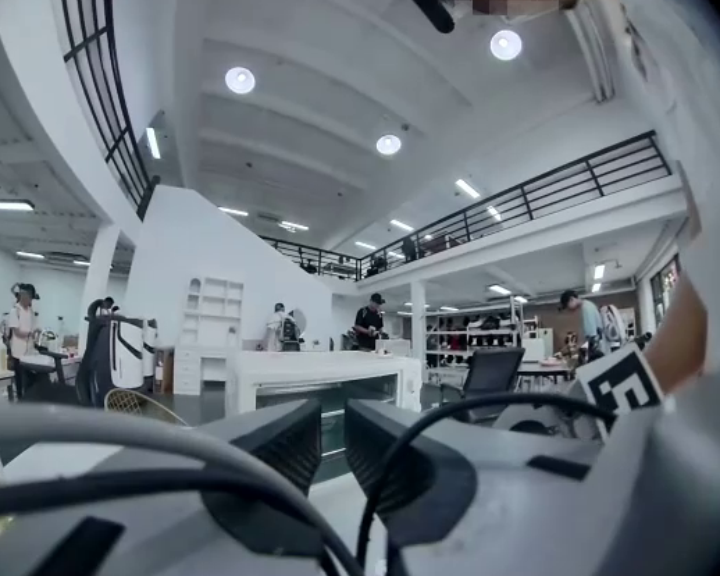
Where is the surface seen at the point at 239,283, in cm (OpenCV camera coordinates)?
(-212.2, -9.7, 334.0)

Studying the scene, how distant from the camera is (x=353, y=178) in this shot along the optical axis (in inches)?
237.97

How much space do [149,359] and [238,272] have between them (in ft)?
6.737

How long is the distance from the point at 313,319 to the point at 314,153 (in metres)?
4.433

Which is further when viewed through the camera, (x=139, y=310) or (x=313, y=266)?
(x=313, y=266)

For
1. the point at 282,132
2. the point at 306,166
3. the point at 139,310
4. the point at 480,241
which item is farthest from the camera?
the point at 306,166

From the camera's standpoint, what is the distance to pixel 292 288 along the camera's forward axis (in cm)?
402.7

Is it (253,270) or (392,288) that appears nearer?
(253,270)

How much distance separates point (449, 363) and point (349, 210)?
586.4cm

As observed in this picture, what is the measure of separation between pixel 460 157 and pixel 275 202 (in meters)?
5.843

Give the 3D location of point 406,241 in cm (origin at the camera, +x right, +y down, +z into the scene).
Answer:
(129.3, -128.3, 571.4)

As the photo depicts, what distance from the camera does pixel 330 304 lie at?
178.36 inches

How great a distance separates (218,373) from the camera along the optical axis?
2887mm

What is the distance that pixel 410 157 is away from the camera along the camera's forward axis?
5156 mm

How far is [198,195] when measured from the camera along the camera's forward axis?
3122 mm

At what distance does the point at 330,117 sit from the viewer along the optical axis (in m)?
4.132

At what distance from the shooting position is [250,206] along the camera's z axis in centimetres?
679.6

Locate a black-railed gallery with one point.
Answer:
(555, 182)
